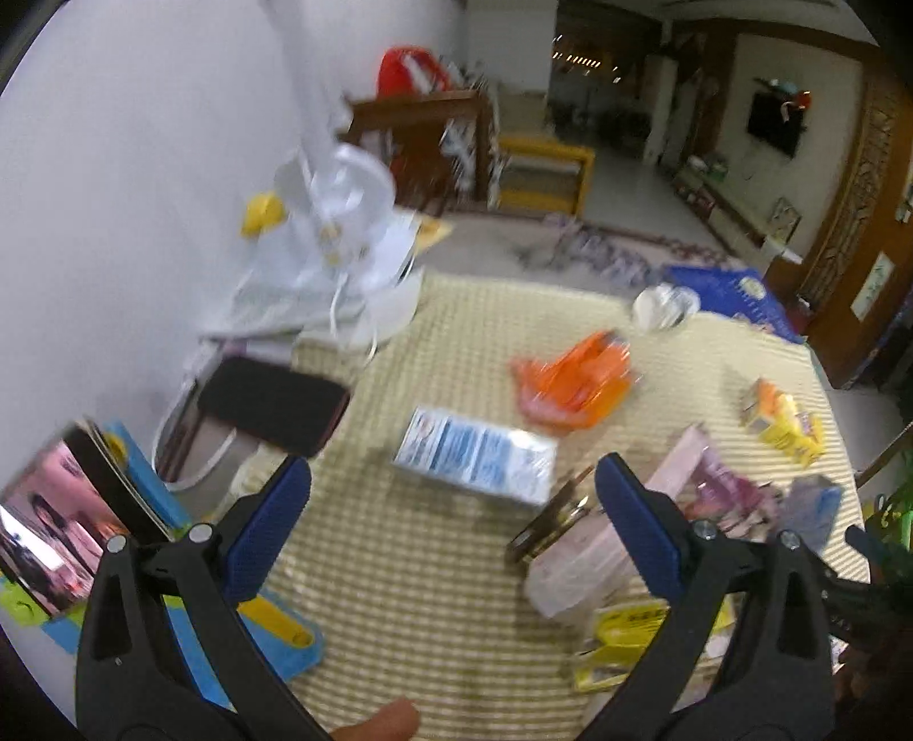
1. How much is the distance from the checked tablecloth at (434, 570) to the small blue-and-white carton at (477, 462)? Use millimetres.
88 millimetres.
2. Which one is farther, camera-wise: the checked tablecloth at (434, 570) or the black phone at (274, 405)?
The black phone.
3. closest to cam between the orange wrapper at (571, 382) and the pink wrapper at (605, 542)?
The pink wrapper.
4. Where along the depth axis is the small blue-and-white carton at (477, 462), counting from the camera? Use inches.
9.4 inches.
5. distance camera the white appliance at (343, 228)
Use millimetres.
321 millimetres.
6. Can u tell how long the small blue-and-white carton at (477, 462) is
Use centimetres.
11.3 centimetres.
